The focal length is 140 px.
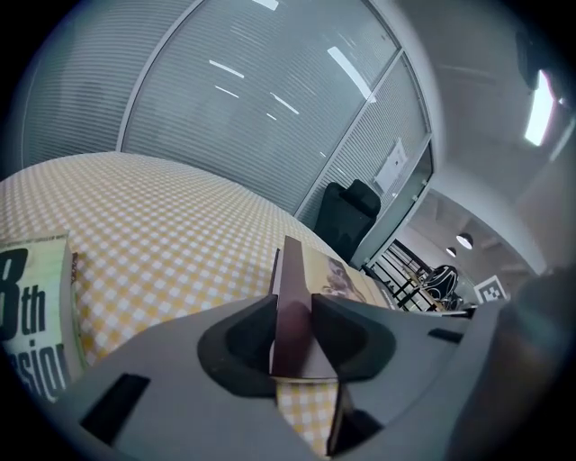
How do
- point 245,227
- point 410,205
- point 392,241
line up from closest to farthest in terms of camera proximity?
point 245,227
point 410,205
point 392,241

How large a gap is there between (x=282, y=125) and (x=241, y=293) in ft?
2.440

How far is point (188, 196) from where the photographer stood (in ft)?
0.939

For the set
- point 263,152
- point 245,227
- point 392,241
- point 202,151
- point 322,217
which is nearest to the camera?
point 245,227

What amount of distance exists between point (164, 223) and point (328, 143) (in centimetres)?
88.1

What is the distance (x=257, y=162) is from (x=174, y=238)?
1.988 ft

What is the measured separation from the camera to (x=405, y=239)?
3103 mm

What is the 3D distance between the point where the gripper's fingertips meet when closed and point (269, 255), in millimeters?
175

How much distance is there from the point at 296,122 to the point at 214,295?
0.796 m

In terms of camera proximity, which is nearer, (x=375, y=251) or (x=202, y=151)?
(x=202, y=151)

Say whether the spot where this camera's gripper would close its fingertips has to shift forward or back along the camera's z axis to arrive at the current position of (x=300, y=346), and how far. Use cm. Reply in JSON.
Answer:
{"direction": "back", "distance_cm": 2.6}

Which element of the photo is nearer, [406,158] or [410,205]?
[406,158]

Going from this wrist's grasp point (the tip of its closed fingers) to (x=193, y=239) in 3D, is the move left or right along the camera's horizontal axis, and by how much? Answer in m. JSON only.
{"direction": "left", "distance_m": 0.167}

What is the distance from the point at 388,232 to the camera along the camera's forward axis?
2043 mm

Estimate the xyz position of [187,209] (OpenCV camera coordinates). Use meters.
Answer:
(-0.216, -0.044, 0.248)

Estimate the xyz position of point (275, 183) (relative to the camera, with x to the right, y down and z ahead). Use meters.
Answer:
(-0.079, -0.274, 0.766)

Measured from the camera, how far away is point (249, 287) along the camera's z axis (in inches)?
7.34

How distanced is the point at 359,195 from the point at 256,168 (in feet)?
2.246

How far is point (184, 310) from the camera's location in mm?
112

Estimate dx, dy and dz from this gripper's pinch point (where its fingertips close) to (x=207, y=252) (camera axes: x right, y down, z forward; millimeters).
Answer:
(-137, -18, 84)

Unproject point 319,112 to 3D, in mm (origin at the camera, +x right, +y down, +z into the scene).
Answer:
(168, -648, 598)

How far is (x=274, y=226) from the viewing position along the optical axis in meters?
0.409

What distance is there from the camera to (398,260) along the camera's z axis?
7.254 feet

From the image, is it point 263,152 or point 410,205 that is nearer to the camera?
point 263,152

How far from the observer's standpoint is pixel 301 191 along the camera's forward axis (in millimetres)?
863

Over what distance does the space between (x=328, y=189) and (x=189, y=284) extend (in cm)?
89.6

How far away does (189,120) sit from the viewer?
41.5cm
